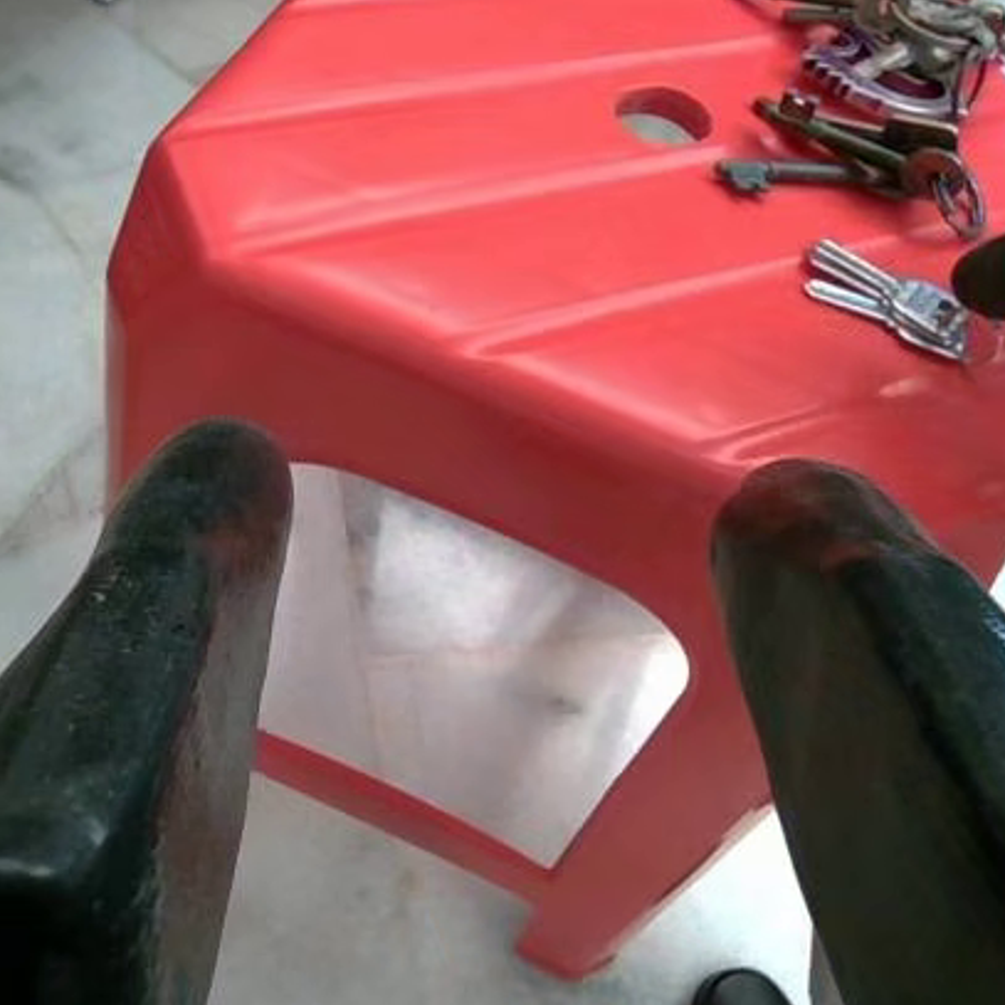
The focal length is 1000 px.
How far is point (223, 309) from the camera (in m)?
0.27
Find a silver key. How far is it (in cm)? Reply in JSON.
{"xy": [914, 307], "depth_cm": 28.3}
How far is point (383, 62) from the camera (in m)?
0.31
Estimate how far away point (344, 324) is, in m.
0.26
